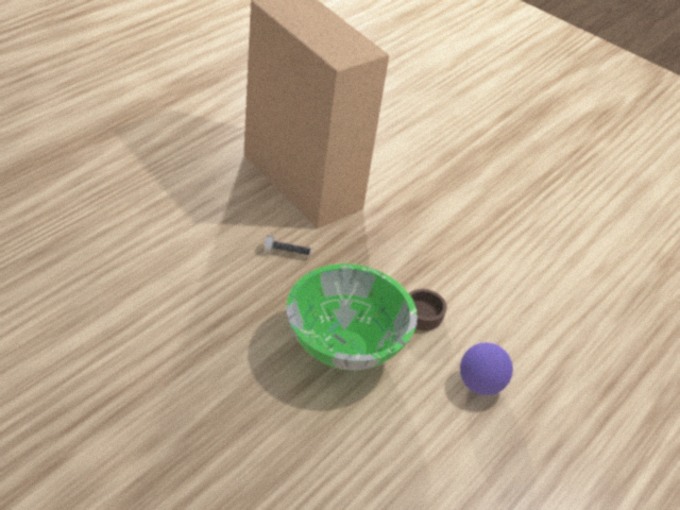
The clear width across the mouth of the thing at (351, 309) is 8.8 centimeters.
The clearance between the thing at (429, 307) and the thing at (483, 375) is 4.2 centimeters.
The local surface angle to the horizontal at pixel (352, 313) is 47°.
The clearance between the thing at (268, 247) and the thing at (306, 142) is 3.4 centimeters.
